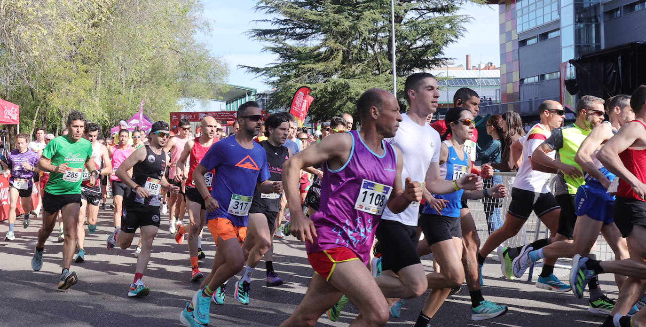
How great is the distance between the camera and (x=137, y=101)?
39.7 m

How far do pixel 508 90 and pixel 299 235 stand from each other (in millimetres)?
54972

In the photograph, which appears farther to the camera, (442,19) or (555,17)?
(555,17)

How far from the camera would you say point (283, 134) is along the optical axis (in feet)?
21.9

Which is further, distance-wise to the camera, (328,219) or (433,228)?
(433,228)

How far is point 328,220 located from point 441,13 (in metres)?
30.2

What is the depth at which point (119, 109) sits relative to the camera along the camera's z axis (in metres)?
35.3

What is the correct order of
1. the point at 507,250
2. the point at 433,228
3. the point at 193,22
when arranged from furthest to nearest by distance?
the point at 193,22 → the point at 507,250 → the point at 433,228

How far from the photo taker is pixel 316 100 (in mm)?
33281

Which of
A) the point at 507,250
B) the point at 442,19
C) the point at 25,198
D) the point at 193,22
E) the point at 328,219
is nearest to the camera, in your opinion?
the point at 328,219

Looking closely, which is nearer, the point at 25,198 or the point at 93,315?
the point at 93,315

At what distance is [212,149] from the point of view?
5.46 meters

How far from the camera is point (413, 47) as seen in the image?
33469 mm

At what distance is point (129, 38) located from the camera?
25406mm

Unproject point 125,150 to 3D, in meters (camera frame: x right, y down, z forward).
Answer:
(-3.80, -0.26, 12.03)

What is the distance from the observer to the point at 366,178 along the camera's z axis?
3.55 metres

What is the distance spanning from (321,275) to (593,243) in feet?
9.28

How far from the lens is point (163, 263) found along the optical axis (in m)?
8.09

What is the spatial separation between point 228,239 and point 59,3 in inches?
588

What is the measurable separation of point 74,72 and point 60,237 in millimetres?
16166

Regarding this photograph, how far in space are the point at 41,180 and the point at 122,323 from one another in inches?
260

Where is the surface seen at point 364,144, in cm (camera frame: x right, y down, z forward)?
(24, -11, 362)

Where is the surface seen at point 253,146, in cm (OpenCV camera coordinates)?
(-63, -15, 564)
